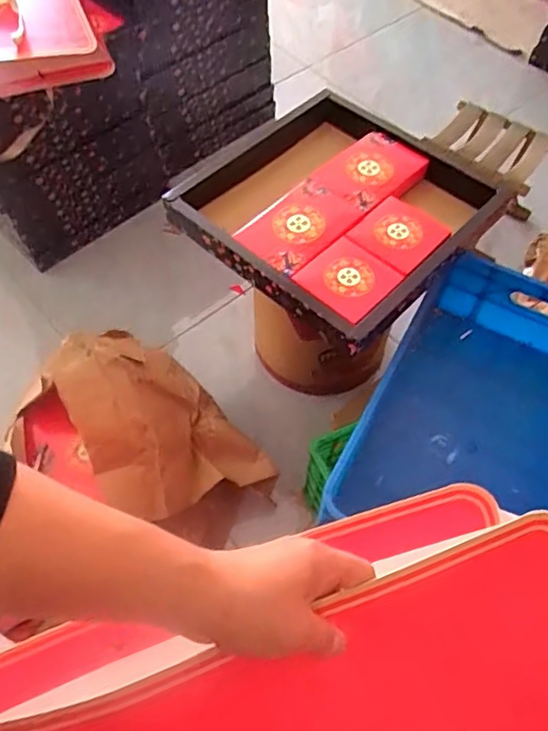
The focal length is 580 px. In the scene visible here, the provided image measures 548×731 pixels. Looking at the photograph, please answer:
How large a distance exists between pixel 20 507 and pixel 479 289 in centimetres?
96.4

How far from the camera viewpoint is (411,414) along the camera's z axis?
1.012 meters

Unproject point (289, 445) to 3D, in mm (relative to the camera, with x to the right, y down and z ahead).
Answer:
(36, 182, 1336)

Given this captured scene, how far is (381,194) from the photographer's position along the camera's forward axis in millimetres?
1052

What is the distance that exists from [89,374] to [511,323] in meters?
0.766

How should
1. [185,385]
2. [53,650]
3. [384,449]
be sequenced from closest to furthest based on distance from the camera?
1. [53,650]
2. [384,449]
3. [185,385]

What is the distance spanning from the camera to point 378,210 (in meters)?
1.026

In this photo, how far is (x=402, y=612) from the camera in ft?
1.228

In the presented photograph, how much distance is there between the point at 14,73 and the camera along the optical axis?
1110 mm

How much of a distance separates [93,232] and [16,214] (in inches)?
9.87

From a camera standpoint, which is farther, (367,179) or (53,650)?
(367,179)

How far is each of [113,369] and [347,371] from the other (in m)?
0.504

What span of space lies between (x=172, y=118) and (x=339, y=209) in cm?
86.2

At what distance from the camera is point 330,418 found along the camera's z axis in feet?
4.351

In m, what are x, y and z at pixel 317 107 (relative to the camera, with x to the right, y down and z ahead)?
(0.089, -0.526, 1.190)

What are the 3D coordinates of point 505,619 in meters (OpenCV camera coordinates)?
(0.154, 0.170, 0.389)

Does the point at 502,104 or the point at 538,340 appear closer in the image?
the point at 538,340

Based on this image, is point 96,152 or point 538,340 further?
point 96,152

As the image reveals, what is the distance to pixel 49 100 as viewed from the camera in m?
1.194

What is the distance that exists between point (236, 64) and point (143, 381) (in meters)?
1.104

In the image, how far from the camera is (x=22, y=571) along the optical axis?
0.893 feet

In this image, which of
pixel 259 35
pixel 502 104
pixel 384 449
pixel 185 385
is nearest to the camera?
pixel 384 449

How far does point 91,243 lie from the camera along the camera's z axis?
5.284ft
